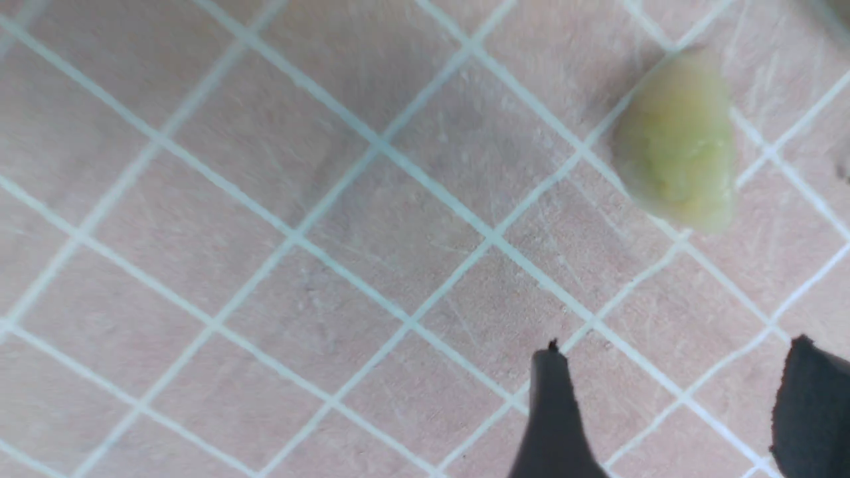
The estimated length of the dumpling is 5.2 cm.
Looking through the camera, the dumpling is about 17.1 cm away.
